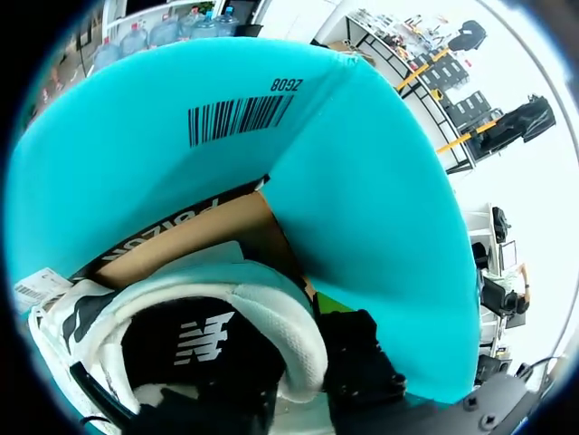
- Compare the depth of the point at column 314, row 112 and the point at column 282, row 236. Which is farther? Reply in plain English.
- Farther: the point at column 282, row 236
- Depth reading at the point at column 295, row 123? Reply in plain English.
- It's 3.4 inches away.
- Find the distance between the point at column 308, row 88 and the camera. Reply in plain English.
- I'd say 2.4 inches.
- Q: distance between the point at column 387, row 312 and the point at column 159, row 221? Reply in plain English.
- 6.6 inches
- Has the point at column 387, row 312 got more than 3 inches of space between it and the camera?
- yes
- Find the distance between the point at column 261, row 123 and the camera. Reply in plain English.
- Somewhere near 2.8 inches.
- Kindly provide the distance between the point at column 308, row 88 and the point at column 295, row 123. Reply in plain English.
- Roughly 1.0 inches in a straight line.
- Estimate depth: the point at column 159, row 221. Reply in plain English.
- Maybe 4.2 inches.
